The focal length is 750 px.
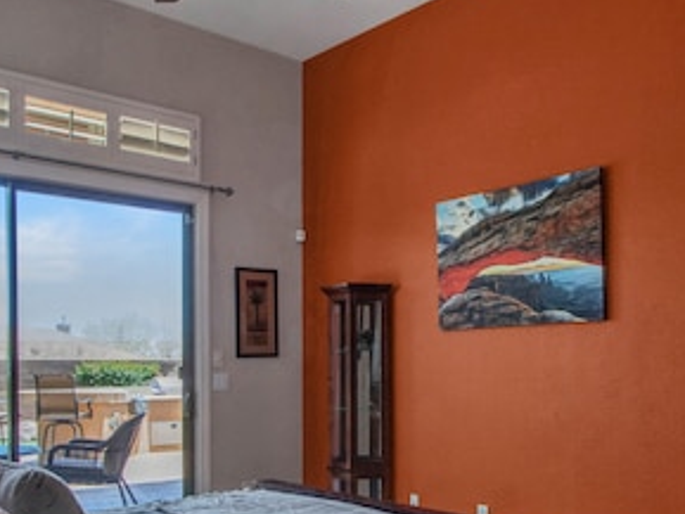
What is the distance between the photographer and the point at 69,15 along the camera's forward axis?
16.3 ft

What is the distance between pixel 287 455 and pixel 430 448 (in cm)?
131

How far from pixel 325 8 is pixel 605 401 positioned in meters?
3.11

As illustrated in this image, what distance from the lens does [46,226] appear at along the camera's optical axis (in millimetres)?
4833

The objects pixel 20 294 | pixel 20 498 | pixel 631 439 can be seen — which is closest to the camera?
pixel 20 498

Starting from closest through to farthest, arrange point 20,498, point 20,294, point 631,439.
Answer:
1. point 20,498
2. point 631,439
3. point 20,294

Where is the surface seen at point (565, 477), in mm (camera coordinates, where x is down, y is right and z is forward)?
(1211, 1223, 3882)

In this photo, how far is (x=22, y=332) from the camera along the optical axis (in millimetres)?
4604

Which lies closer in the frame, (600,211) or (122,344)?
(600,211)

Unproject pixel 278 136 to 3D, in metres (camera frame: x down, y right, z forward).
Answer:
(-0.87, -0.46, 5.86)

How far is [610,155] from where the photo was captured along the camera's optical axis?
3922 millimetres

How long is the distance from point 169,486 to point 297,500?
265 centimetres

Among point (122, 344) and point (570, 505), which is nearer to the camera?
point (570, 505)

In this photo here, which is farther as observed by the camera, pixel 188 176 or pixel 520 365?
pixel 188 176

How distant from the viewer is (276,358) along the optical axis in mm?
5572

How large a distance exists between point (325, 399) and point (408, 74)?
2.36 meters

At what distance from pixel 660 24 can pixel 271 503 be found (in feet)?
9.78

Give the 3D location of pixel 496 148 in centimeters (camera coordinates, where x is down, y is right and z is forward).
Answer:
(-63, 93, 452)

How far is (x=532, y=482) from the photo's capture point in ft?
13.3

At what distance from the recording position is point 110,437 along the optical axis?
4.70 m

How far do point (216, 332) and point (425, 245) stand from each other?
1.58 m

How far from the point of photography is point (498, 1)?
4.62m

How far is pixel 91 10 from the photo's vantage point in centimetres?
505
